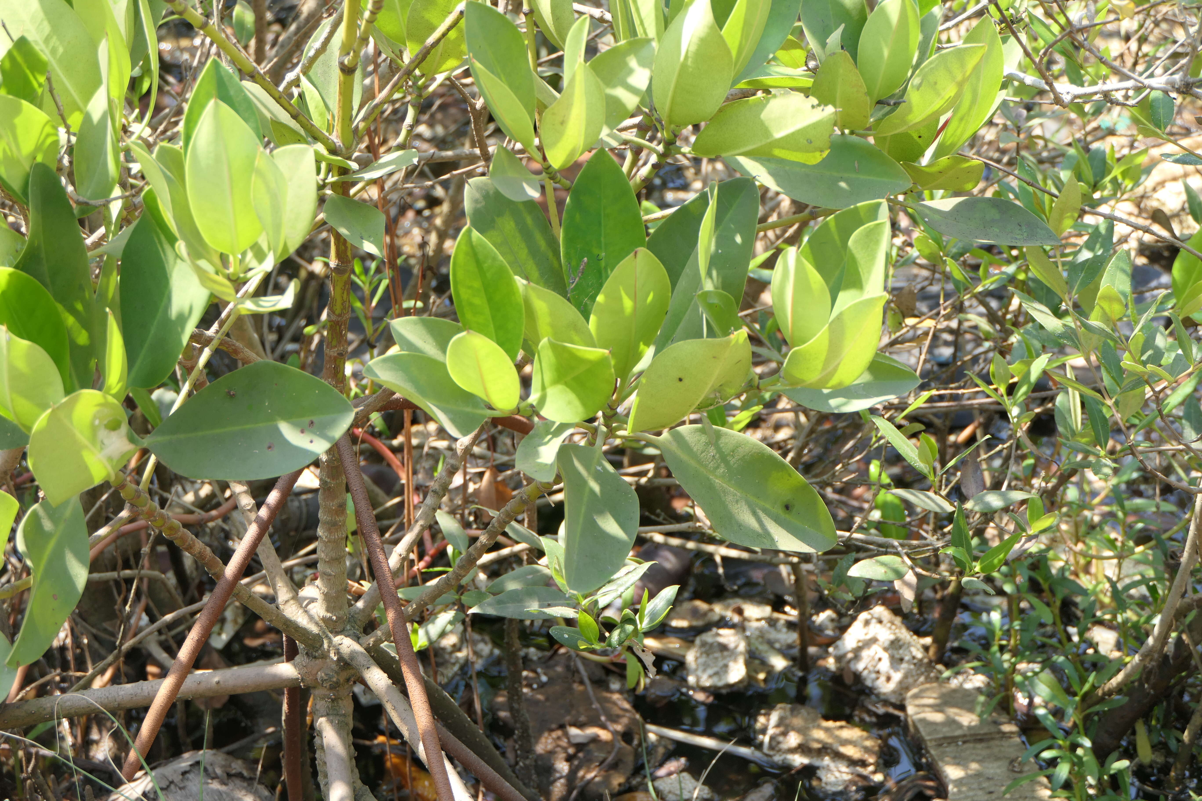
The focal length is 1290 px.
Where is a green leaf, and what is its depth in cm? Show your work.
Location: (61, 268)
Endpoints: (37, 162), (88, 386)
Apparent size = sqrt((88 - 37)**2 + (386 - 162)**2) = 230 px
Real size ~ 11.5 cm
Depth = focal length * real size / apparent size = 1290 * 11.5 / 230 = 64.5 cm
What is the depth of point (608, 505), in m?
0.643
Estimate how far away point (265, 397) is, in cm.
62.4
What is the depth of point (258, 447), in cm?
61.7
